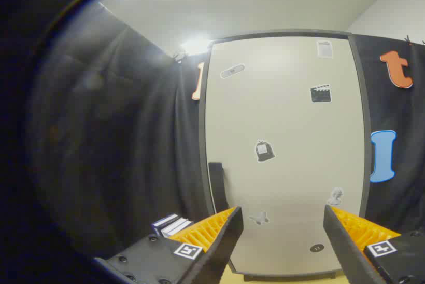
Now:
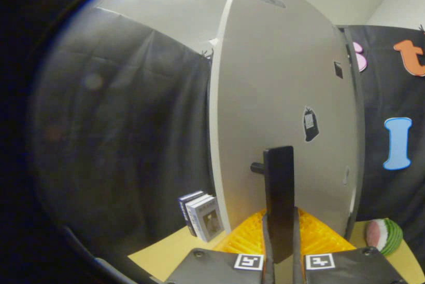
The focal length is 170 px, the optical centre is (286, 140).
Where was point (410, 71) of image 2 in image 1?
[395, 83]
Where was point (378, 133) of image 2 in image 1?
hidden
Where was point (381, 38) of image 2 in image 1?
[368, 48]
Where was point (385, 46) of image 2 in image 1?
[372, 57]
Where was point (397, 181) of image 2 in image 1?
[382, 192]
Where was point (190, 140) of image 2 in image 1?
[159, 155]
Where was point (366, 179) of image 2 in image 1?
hidden
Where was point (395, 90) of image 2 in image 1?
[380, 102]
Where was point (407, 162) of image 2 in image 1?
[391, 174]
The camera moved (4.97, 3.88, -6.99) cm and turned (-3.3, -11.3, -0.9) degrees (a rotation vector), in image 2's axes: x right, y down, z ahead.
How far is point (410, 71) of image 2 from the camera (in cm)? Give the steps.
In image 1: (395, 83)
Lens distortion: too large to triangulate
Depth ≈ 61.6 cm
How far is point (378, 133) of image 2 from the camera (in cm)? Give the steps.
In image 1: hidden, so can't triangulate
Depth ≈ 75.4 cm
